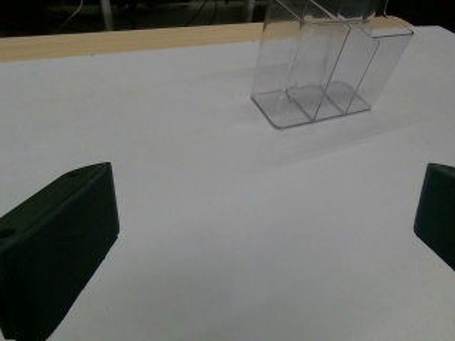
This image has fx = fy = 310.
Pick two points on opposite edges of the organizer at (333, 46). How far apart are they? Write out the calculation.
Actual span: about 13.3 cm
Edge pixels: (258, 64), (395, 64)
Span in the image = 395 - 258 = 137 px
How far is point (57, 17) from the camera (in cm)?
145.6
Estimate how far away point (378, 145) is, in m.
0.30
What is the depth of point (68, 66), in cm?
31.6
